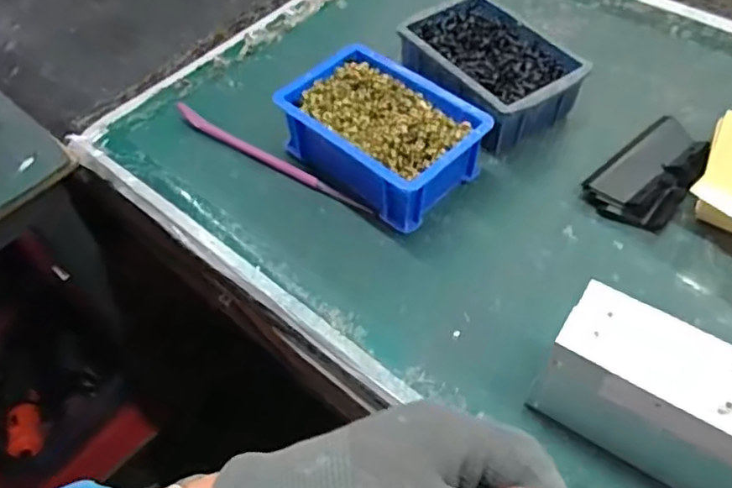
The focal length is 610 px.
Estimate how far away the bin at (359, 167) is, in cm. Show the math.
Edge pixels: (299, 76), (457, 187)
True span: about 15.2 cm
Span in the image = sqrt((457 - 299)^2 + (187 - 76)^2) = 193 px
Depth = focal length * true span / span in the image = 610 * 15.2 / 193 = 48.0 cm
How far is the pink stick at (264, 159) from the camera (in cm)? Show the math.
Edge pixels: (176, 106), (374, 217)
True span: about 18.7 cm
Span in the image = sqrt((374 - 176)^2 + (217 - 106)^2) = 227 px
Depth = focal length * true span / span in the image = 610 * 18.7 / 227 = 50.3 cm
